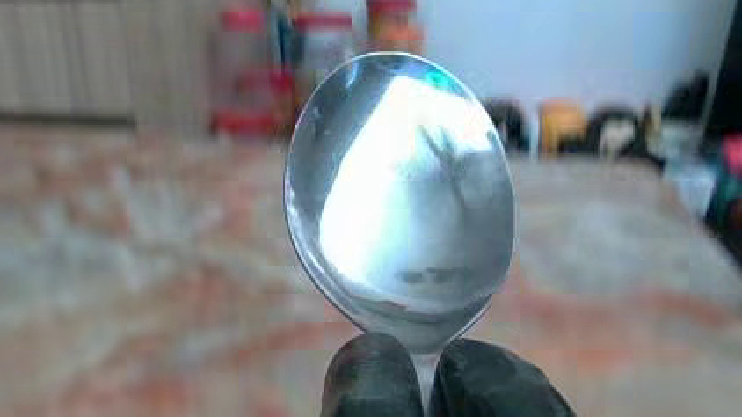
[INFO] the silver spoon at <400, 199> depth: 5 inches.
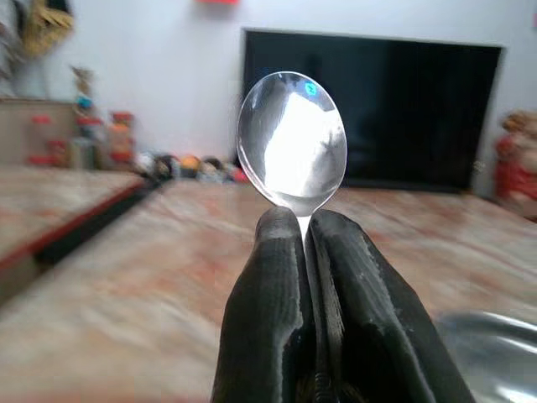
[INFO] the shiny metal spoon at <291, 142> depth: 5 inches.
